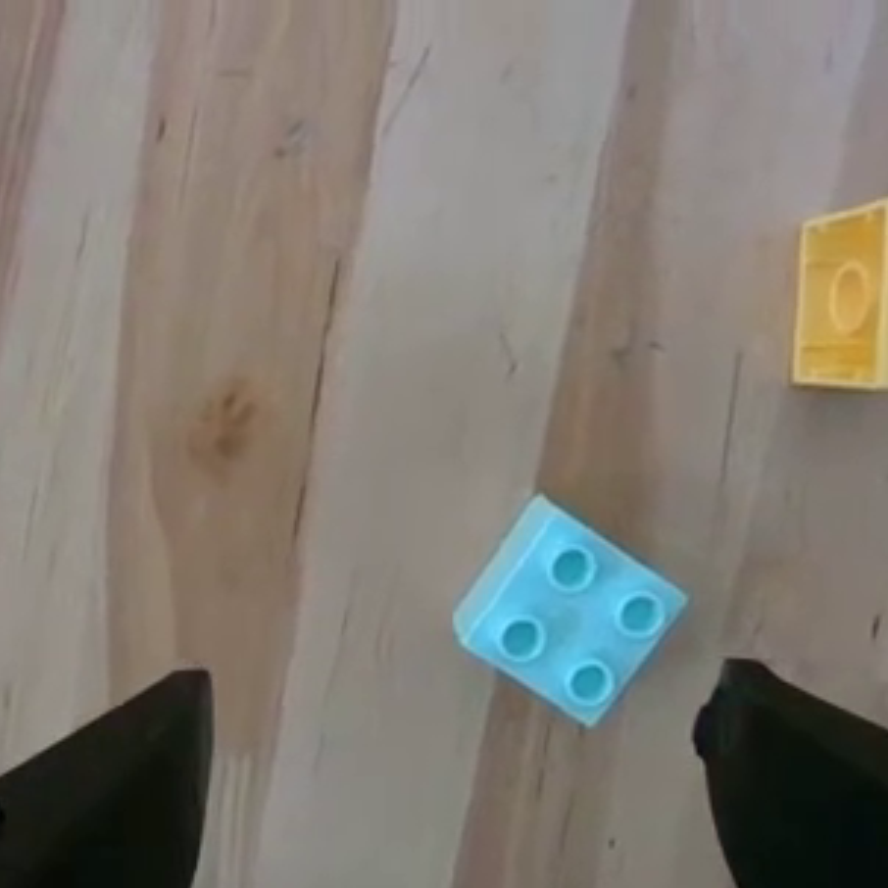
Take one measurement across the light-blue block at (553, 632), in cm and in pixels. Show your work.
True size ≈ 3.1 cm
Endpoints: (521, 681), (613, 544)
Size in pixels = √((613 - 521)² + (681 - 544)²) = 165 px
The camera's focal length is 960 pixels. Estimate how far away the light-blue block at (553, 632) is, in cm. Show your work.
Distance = focal length × true size / size in pixels = 960 × 3.1 / 165 = 18.0 cm
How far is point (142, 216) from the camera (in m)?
0.183
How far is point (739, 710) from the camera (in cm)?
9.5
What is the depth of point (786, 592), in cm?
20.3
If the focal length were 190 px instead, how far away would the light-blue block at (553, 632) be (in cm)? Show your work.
Distance = focal length × true size / size in pixels = 190 × 3.1 / 165 = 3.6 cm
